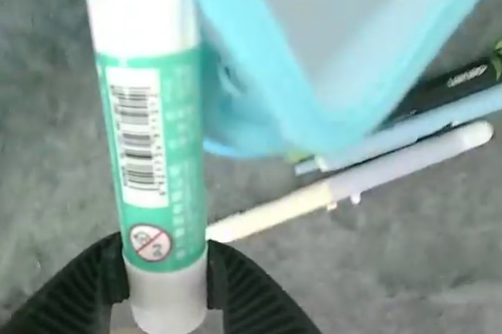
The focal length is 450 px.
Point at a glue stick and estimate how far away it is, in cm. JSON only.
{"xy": [143, 21], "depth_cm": 8.4}
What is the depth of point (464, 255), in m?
0.245
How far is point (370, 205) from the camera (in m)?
0.232
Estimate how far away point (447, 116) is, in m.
0.207
